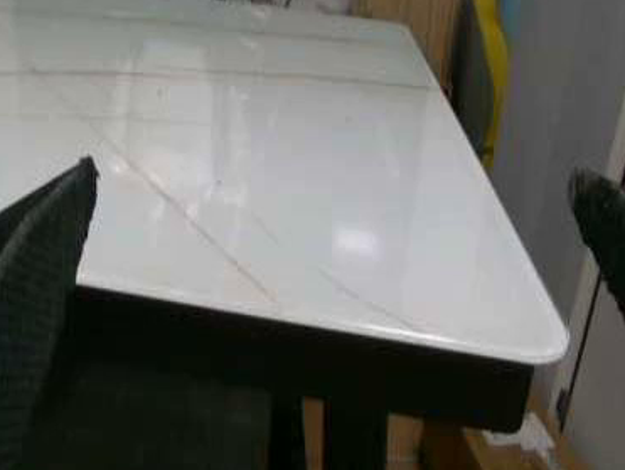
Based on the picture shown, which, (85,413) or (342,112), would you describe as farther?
(85,413)

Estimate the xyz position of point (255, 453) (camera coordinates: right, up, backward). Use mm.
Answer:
(-117, -325, -1119)

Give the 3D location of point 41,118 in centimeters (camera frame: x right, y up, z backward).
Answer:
(-21.7, 7.0, -41.7)

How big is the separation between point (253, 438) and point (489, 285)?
0.909m

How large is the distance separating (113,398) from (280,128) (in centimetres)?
87.8

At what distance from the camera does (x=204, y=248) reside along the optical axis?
0.301 m

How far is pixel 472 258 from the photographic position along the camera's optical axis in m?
0.331

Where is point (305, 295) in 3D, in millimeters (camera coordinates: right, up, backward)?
(-4, -22, -282)

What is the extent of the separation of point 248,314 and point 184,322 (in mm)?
35

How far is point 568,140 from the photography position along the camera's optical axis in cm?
125.0

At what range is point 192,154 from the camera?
0.396 m

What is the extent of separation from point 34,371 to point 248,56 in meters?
0.592

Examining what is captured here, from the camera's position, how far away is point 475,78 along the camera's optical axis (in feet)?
6.715

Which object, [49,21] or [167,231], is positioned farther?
[49,21]

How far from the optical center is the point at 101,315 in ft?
0.934

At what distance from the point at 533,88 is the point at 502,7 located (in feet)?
2.214

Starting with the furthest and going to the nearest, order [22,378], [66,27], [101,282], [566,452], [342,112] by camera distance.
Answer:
[566,452], [66,27], [342,112], [101,282], [22,378]

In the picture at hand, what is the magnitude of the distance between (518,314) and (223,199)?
17.9cm

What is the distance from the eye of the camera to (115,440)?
1.093 m

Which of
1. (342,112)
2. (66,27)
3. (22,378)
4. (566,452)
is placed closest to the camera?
(22,378)

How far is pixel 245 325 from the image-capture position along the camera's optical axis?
28.0 cm

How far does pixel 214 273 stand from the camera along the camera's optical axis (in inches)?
11.27

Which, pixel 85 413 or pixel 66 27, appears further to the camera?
pixel 85 413
